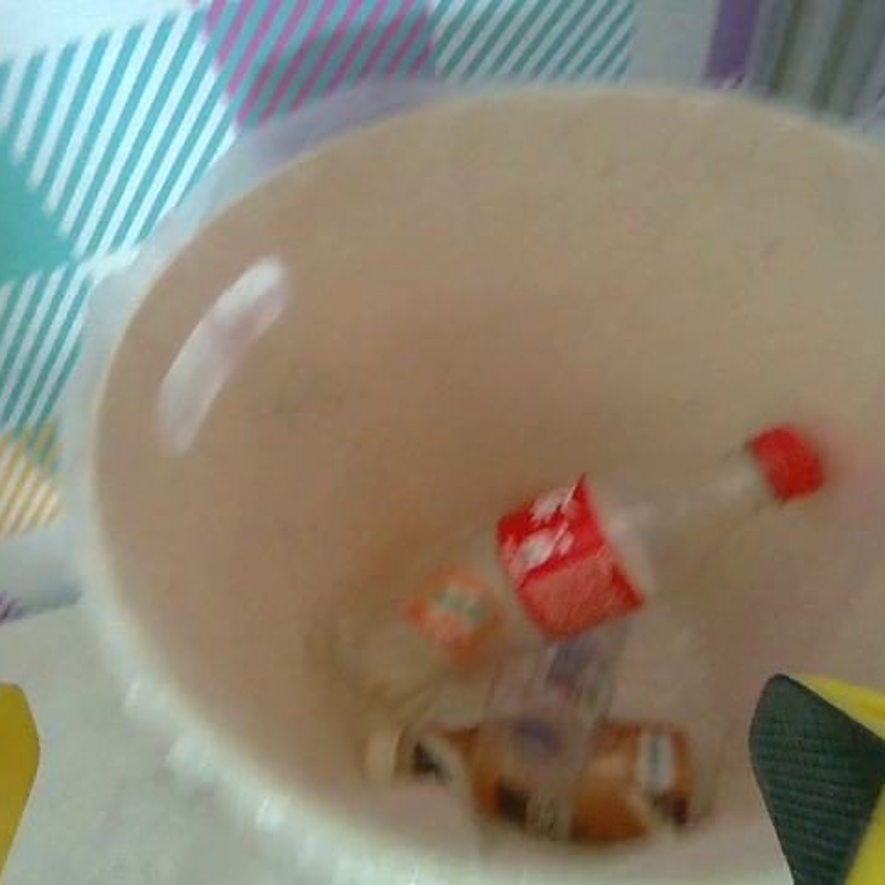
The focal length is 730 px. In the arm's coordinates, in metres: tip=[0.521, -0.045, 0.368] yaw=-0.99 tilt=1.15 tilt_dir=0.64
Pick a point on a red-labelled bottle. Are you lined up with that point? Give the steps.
Red-labelled bottle: pixel (574, 554)
Where the gripper would land if lowered vertically: (437, 835)
Gap right in the image ~ 0.054 m
Gap up in the image ~ 0.122 m
Image right, in the arm's axes = (cos(yaw), sin(yaw)) = (cos(-0.99), sin(-0.99)) = (0.549, -0.836)
Image up, in the arm's axes = (-sin(yaw), cos(yaw)) = (0.836, 0.549)
Move = gap right * image right + gap up * image up = 0.054 * (0.549, -0.836) + 0.122 * (0.836, 0.549) = (0.132, 0.022) m
Goal = tip + move = (0.521, -0.045) + (0.132, 0.022) = (0.653, -0.023) m
Length of the move = sqrt(0.132**2 + 0.022**2) = 0.134 m
Lined up (within 0.02 m)? 0.134 >= 0.02, so no
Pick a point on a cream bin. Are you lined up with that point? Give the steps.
Cream bin: pixel (262, 369)
Where the gripper would land if lowered vertically: (437, 835)
Gap right in the image ~ -0.065 m
Gap up in the image ~ 0.179 m
Image right, in the arm's axes = (cos(yaw), sin(yaw)) = (cos(-0.99), sin(-0.99)) = (0.549, -0.836)
Image up, in the arm's axes = (-sin(yaw), cos(yaw)) = (0.836, 0.549)
Move = gap right * image right + gap up * image up = -0.065 * (0.549, -0.836) + 0.179 * (0.836, 0.549) = (0.114, 0.153) m
Goal = tip + move = (0.521, -0.045) + (0.114, 0.153) = (0.635, 0.108) m
Length of the move = sqrt(0.114**2 + 0.153**2) = 0.191 m
Lined up (within 0.02 m)? 0.191 >= 0.02, so no
